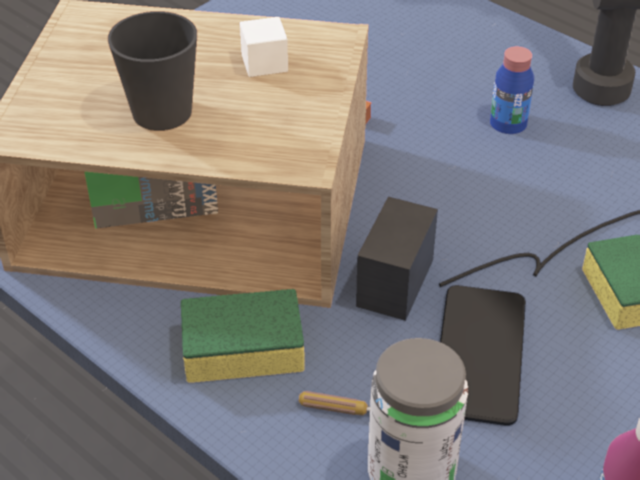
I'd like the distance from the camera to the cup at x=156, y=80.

1004 mm

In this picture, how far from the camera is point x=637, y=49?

3067 mm

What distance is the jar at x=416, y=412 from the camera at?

853 mm

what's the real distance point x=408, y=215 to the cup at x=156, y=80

274 mm

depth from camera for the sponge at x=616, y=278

1077 mm

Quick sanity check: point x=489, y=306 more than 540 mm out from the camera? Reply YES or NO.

YES

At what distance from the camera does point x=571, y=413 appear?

1010 mm

